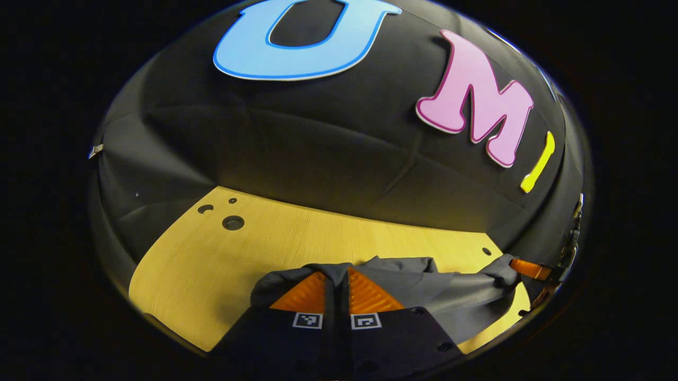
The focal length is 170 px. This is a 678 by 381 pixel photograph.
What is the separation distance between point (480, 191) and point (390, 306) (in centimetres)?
45.4

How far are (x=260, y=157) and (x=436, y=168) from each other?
1.213 feet

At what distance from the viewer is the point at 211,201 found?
0.360 meters

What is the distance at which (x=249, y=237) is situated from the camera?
30.5 cm

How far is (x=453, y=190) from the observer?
1.148 ft

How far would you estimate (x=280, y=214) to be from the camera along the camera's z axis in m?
0.400

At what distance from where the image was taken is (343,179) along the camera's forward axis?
35.1 cm

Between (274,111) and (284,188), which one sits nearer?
(274,111)

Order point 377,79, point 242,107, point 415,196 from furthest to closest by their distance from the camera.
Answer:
point 415,196
point 242,107
point 377,79

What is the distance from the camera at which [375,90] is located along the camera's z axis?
0.720 ft

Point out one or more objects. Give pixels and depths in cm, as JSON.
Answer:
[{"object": "wooden table", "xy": [211, 254], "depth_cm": 23.0}]

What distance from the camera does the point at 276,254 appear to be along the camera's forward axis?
0.951ft

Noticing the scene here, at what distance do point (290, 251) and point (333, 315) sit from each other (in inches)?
10.17

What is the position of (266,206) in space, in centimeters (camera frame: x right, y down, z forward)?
(-18.5, 3.7, 40.7)

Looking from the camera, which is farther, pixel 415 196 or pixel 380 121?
pixel 415 196

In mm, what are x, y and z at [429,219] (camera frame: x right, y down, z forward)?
(264, 85, 436)

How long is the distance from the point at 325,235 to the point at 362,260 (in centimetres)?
10.5

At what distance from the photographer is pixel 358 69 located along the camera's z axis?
19.5 centimetres
